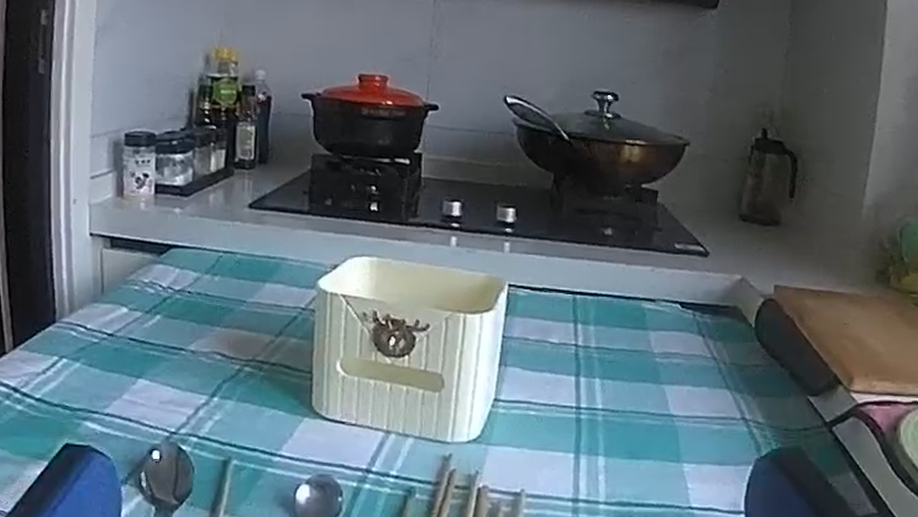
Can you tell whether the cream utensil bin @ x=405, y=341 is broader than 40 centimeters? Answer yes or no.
No.

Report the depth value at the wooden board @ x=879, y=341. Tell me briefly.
74.2 centimeters, roughly.

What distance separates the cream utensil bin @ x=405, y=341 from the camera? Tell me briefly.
Estimated at 64.8 centimeters.

